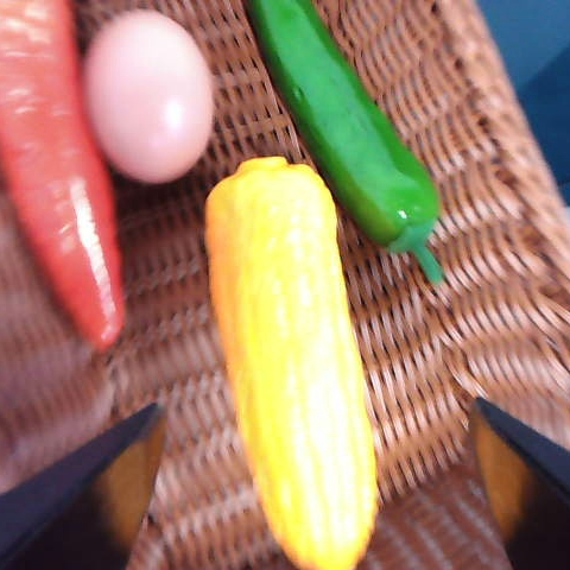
What is the projected distance from the fingertips to the green pepper @ 374,175 along the approach direction? Around 0.087m forward.
What is the projected distance from the fingertips to the brown wicker basket @ 517,331 along the approach direction? Around 0.072m forward.
Estimate the left/right move needed to align the gripper with the green pepper @ 374,175. That's 0.019m right.
vertical distance from gripper axis to the green pepper @ 374,175 (end-effector frame)? 0.041m up in the tool frame.
How big is the sideways gap from the hand to the brown wicker basket @ 517,331, and which way? It comes to 0.070m right.
